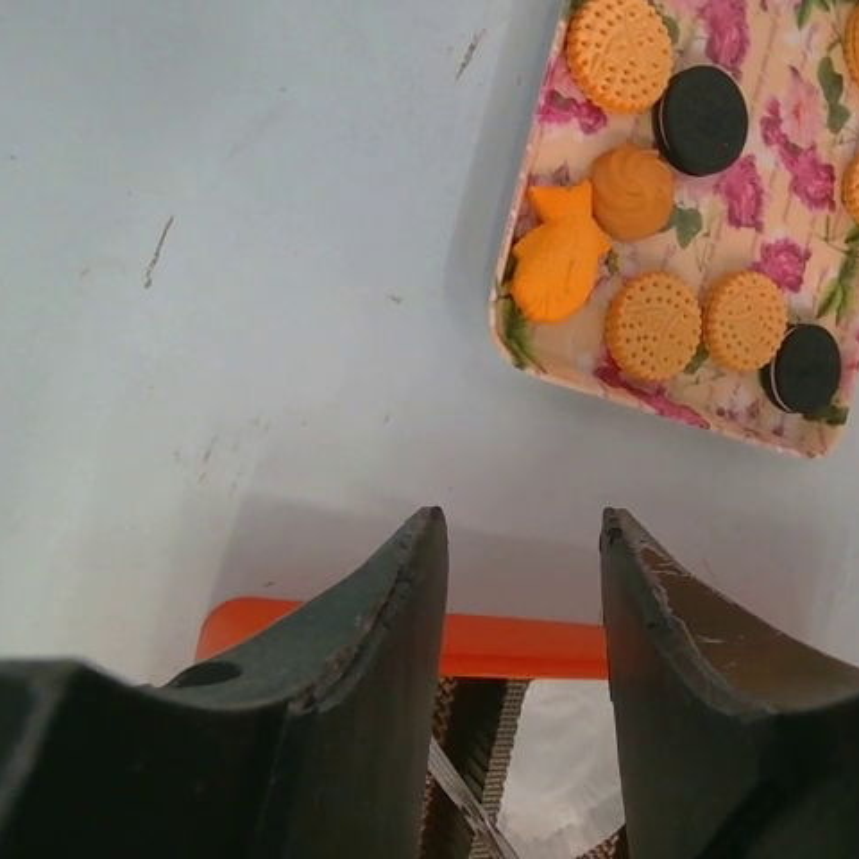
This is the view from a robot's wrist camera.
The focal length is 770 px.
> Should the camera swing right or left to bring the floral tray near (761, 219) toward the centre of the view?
Right
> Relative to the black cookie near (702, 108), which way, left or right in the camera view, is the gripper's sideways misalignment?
Left
